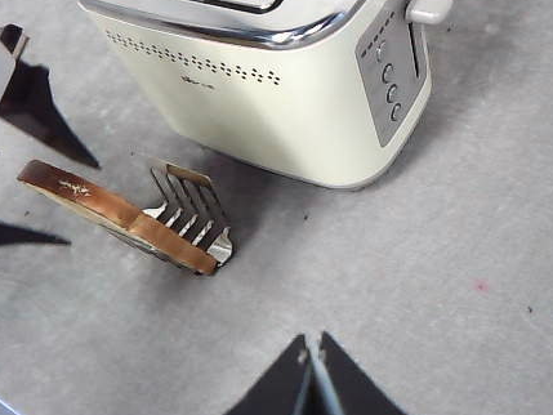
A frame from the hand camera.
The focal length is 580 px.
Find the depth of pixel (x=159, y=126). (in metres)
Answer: 0.619 m.
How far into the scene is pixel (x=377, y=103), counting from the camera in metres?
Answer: 0.422 m.
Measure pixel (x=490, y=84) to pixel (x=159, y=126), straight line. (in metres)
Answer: 0.330 m.
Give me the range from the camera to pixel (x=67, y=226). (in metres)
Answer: 0.583 m.
